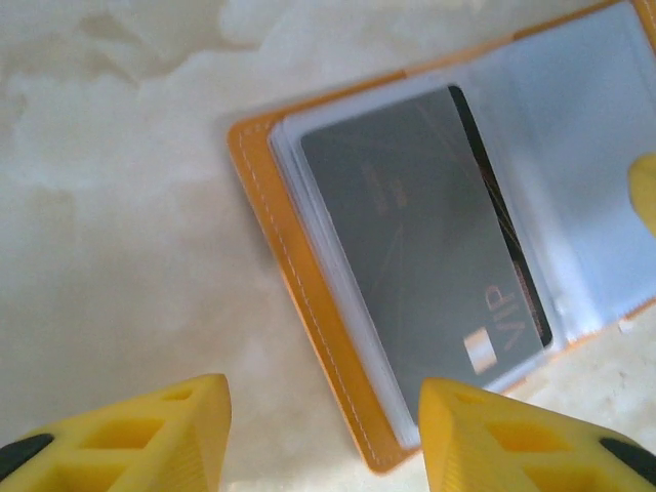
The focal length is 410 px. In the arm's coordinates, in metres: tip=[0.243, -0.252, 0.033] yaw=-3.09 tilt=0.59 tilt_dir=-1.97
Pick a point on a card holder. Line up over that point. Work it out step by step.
Card holder: pixel (570, 235)
Where the gripper would land: (303, 375)
Gap right in the picture ~ 0.083 m
Gap up in the picture ~ 0.042 m
Picture right, in the arm's axes = (cos(yaw), sin(yaw)) = (cos(-3.09), sin(-3.09)) = (-0.999, -0.052)
Picture up, in the arm's axes = (-sin(yaw), cos(yaw)) = (0.052, -0.999)
Move = gap right * picture right + gap up * picture up = 0.083 * (-0.999, -0.052) + 0.042 * (0.052, -0.999) = (-0.081, -0.046) m
Goal = tip + move = (0.243, -0.252) + (-0.081, -0.046) = (0.162, -0.298) m
Distance to move = sqrt((-0.081)**2 + (-0.046)**2) = 0.093 m
Lined up before the move (within 0.02 m)? 0.093 >= 0.02, so no
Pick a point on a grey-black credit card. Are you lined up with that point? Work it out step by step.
Grey-black credit card: pixel (402, 171)
Where the gripper would land: (303, 375)
Gap right in the picture ~ 0.024 m
Gap up in the picture ~ 0.057 m
Picture right, in the arm's axes = (cos(yaw), sin(yaw)) = (cos(-3.09), sin(-3.09)) = (-0.999, -0.052)
Picture up, in the arm's axes = (-sin(yaw), cos(yaw)) = (0.052, -0.999)
Move = gap right * picture right + gap up * picture up = 0.024 * (-0.999, -0.052) + 0.057 * (0.052, -0.999) = (-0.021, -0.058) m
Goal = tip + move = (0.243, -0.252) + (-0.021, -0.058) = (0.222, -0.310) m
Distance to move = sqrt((-0.021)**2 + (-0.058)**2) = 0.062 m
Lined up (within 0.02 m)? 0.062 >= 0.02, so no
